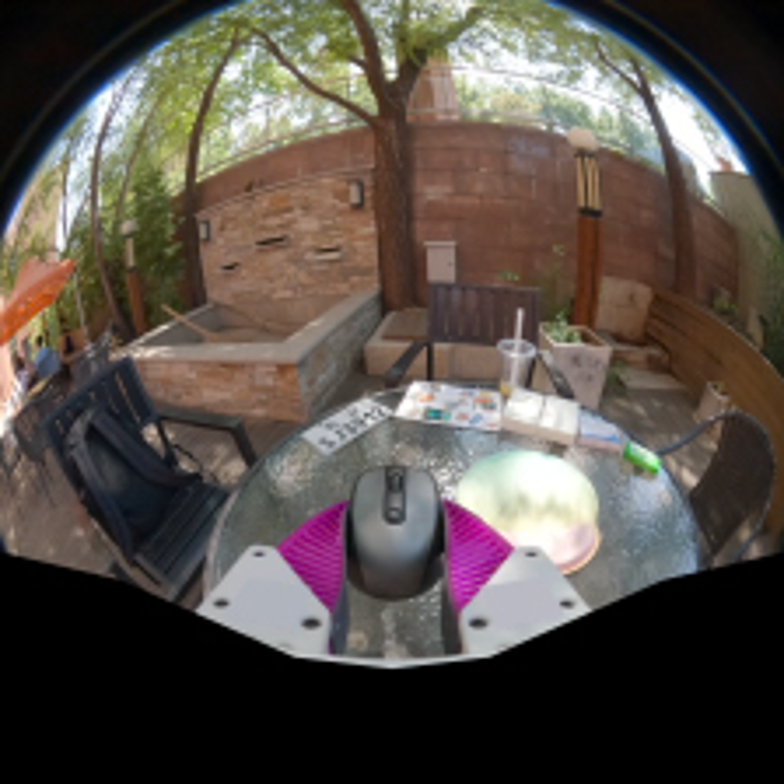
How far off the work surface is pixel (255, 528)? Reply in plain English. Its height is 0.000 meters.
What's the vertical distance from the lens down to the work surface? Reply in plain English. It's 0.351 meters up.
